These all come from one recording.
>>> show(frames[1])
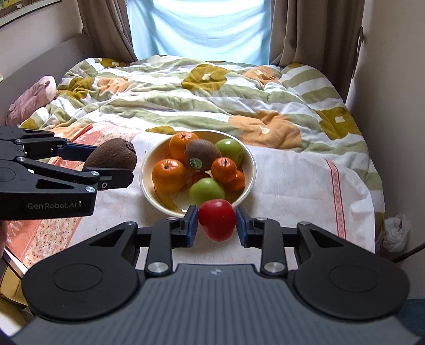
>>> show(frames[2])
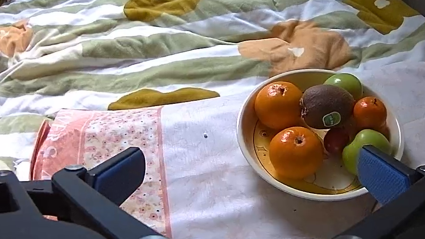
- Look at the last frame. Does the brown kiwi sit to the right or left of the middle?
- right
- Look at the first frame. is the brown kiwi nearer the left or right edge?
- left
